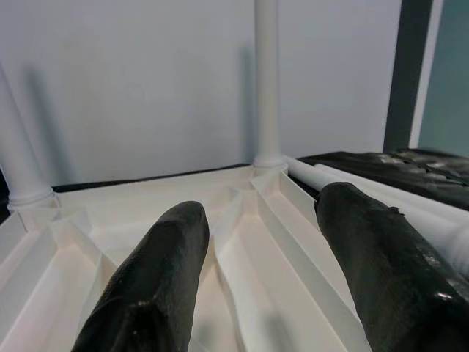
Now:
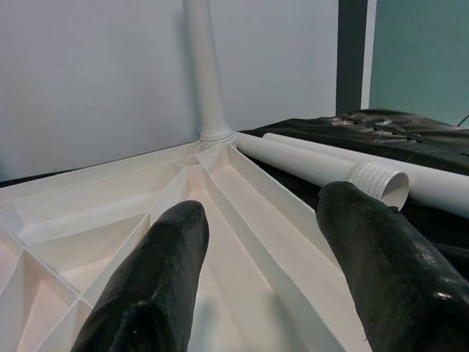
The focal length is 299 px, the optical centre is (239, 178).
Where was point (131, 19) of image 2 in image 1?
[199, 48]
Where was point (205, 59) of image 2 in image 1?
[268, 92]
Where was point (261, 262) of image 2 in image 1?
[318, 293]
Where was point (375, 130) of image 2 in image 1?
[427, 171]
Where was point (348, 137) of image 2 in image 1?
[399, 176]
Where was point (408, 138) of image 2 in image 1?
[463, 185]
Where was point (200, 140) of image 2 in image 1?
[253, 165]
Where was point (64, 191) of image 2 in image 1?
[129, 200]
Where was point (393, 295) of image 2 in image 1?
on the gripper
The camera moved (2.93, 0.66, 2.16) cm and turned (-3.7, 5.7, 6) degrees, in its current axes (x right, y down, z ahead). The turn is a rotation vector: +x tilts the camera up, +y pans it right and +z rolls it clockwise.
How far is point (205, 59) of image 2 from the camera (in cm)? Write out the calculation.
In image 1: (268, 92)
Lens distortion: small
Corrected for the turn = (268, 92) rotated by (3.7, -5.7, -6) degrees = (228, 70)
Shift in x = 228 − 205 = 23 px
Pixels from centre = 228 − 239 = -11 px
Depth = (focal length × move right − pixels from centre × move ahead) ÷ shift = (299 × 2.93 − (-11) × 2.16) ÷ 23 = (876.07 − (-23.76)) ÷ 23 = 899.83 ÷ 23 = 39.1 cm
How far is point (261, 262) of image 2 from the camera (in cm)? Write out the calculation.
In image 1: (318, 293)
Lens distortion: small
Corrected for the turn = (318, 293) rotated by (3.7, -5.7, -6) degrees = (296, 262)
Shift in x = 296 − 261 = 35 px
Pixels from centre = 296 − 239 = 57 px
Depth = (focal length × move right − pixels from centre × move ahead) ÷ shift = (299 × 2.93 − 57 × 2.16) ÷ 35 = (876.07 − 123.12) ÷ 35 = 752.95 ÷ 35 = 21.5 cm
